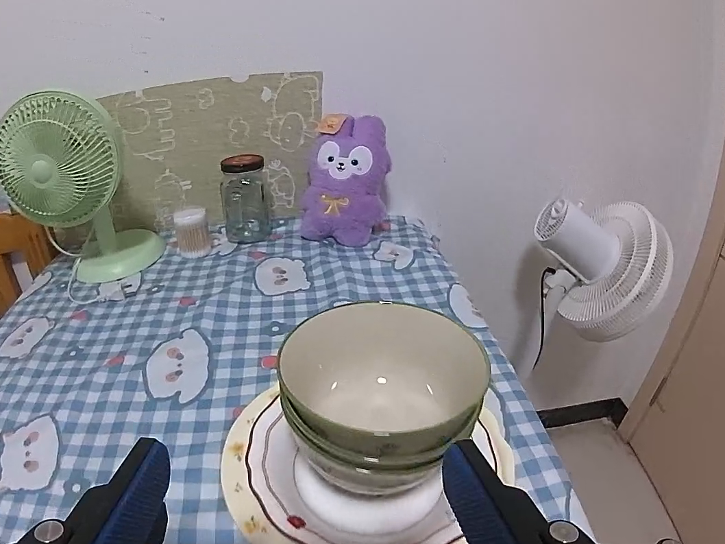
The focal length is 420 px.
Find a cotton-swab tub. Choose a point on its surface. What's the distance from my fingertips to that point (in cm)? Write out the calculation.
Where the fingertips would meet: pixel (309, 449), depth ≈ 12.9 cm
Cotton-swab tub: pixel (191, 230), depth ≈ 64.0 cm
Ahead = object depth - fingertip depth = 64.0 - 12.9 = 51.1 cm
Right of the fingertips ≈ -18.2 cm
Down from the fingertips ≈ -19.8 cm
Distance = √(ahead² + right² + down²) = √(51.1² + (-18.2)² + (-19.8)²) = 57.7 cm
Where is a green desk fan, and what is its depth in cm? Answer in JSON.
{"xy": [61, 178], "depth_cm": 48.1}
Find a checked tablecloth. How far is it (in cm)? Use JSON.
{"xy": [144, 314], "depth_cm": 53.9}
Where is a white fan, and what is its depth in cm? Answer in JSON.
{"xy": [610, 267], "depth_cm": 61.1}
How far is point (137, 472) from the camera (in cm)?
9.5
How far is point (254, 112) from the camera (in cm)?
65.7
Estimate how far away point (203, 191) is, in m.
0.735
